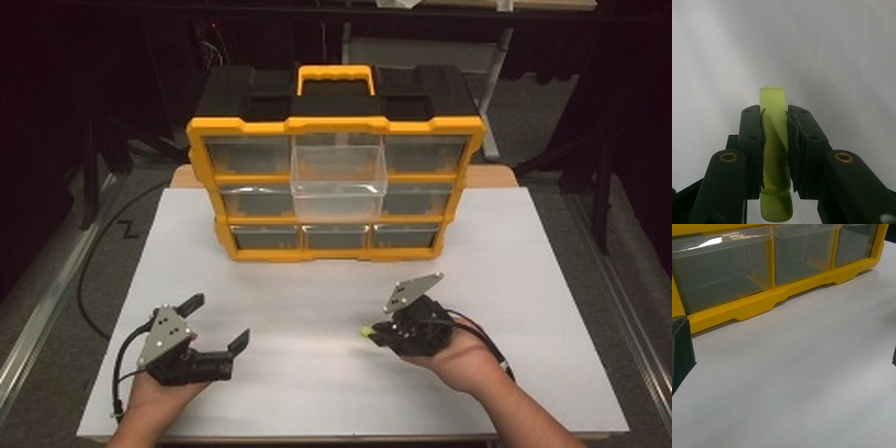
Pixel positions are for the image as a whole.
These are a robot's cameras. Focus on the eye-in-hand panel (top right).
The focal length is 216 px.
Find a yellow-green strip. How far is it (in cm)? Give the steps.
Pixel: (775, 148)
Opposite edges: (776, 87), (776, 222)
Span in the image = 222 - 87 = 135 px
True span ≈ 5.5 cm
Depth = focal length · true span / span in the image = 216 · 5.5 / 135 = 8.8 cm
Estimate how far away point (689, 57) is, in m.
0.172
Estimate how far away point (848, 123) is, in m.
0.149
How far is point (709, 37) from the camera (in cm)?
17.7
